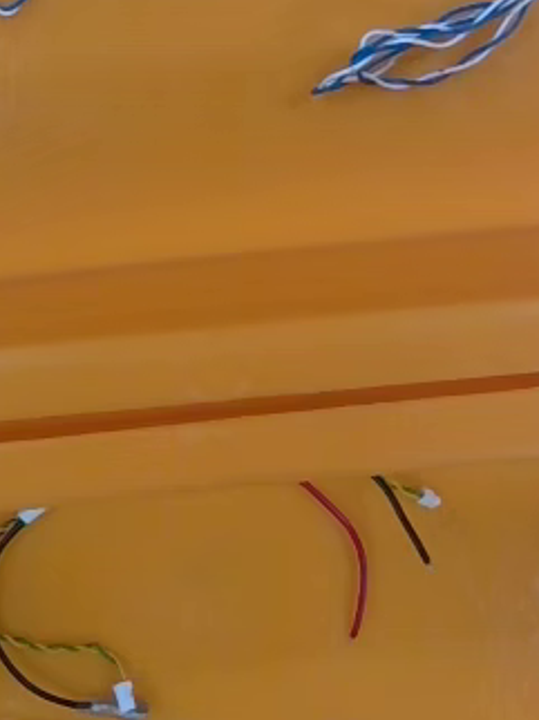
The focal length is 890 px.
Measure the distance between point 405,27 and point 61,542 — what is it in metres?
0.163

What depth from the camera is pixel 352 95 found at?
0.222 m

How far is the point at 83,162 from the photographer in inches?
8.73

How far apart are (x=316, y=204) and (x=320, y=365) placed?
0.221ft

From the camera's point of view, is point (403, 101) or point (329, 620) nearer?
point (403, 101)

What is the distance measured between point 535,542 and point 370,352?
111 mm

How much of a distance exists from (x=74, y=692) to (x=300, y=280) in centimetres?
14.4

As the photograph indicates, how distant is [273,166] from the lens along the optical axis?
22.5 cm

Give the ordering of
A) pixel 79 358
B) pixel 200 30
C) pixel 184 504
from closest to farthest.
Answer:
pixel 79 358
pixel 200 30
pixel 184 504

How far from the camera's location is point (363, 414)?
0.176 m

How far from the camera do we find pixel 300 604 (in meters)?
0.255

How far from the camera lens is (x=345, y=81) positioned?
21.9 cm

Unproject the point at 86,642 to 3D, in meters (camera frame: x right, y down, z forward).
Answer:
(-0.054, 0.084, 0.254)

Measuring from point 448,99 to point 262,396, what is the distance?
9.7cm

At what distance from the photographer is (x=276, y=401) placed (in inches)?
6.90

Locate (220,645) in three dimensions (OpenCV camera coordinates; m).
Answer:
(-0.015, 0.084, 0.256)

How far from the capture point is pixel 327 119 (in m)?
0.223

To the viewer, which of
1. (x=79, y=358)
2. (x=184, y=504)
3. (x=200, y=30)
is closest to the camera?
(x=79, y=358)

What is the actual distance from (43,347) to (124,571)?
0.331 feet

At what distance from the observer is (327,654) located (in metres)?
0.259

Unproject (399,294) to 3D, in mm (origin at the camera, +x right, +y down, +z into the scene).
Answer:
(27, -14, 188)

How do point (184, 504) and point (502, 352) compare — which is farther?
point (184, 504)

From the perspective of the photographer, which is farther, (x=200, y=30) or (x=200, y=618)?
(x=200, y=618)
